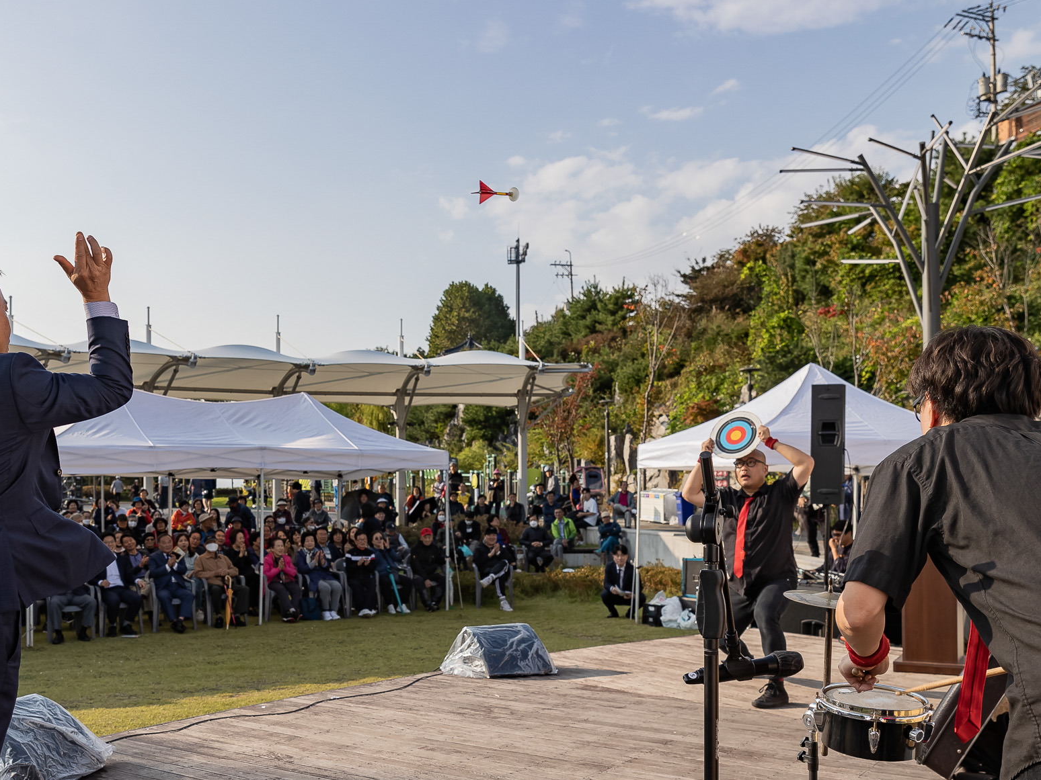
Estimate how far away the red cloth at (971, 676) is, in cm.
203.5
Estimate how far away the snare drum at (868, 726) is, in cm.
249.6
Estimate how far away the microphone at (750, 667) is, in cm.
276.0
